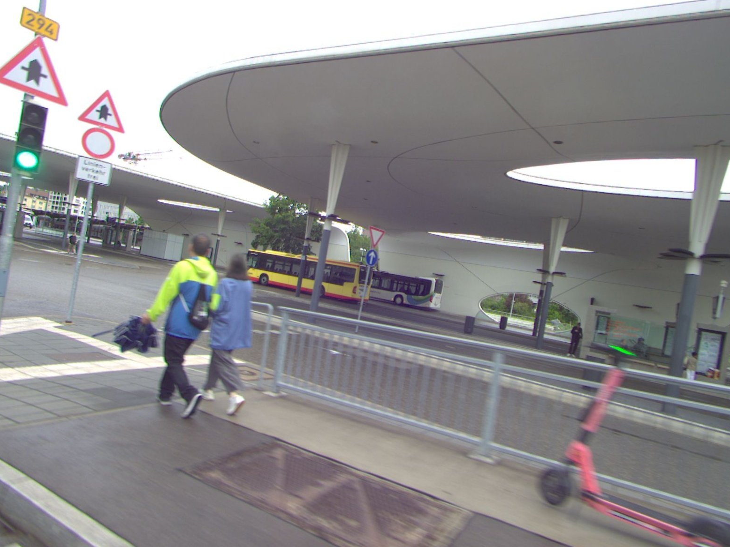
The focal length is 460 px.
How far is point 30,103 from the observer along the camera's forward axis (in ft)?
18.5

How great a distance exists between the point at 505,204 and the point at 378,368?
14627 millimetres

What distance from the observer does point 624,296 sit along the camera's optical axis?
39.8m

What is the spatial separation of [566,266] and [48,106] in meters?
42.3

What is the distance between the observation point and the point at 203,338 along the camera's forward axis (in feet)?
14.5

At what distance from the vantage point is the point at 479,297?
46236mm

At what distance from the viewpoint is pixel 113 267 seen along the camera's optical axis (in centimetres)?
3131

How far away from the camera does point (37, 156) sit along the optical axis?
18.7 feet

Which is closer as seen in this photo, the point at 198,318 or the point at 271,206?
the point at 198,318

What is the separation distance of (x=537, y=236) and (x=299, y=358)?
78.7 ft

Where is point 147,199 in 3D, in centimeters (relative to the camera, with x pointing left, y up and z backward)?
(2764, 897, -5878)

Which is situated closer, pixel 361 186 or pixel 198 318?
pixel 198 318

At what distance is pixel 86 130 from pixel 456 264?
41282 mm

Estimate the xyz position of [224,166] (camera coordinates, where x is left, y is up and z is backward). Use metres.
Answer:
(8.09, 5.88, -26.61)

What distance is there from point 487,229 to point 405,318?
8.03 metres

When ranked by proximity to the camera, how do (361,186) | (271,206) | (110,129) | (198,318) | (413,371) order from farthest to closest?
(271,206) → (361,186) → (413,371) → (110,129) → (198,318)

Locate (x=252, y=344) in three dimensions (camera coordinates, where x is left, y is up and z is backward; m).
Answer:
(1.16, -0.70, -4.76)

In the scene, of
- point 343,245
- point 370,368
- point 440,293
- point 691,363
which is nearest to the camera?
point 370,368

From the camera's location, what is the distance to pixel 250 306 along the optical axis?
4.73 metres

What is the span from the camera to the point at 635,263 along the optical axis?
34858 mm

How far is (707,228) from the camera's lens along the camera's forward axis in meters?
11.7

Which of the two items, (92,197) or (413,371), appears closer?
(413,371)

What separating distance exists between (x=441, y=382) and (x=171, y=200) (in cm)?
4745
